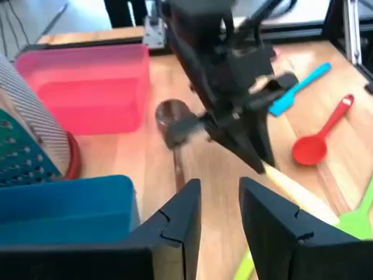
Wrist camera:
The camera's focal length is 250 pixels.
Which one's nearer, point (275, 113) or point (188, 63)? point (188, 63)
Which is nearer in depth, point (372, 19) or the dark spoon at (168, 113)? dark spoon at (168, 113)
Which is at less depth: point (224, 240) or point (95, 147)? point (224, 240)
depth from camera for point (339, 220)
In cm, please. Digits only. 27.9
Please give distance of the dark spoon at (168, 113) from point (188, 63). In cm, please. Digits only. 12.5
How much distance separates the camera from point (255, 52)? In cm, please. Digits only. 24.6
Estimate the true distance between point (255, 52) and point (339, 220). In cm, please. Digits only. 21.0
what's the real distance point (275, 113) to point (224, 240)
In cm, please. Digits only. 23.3
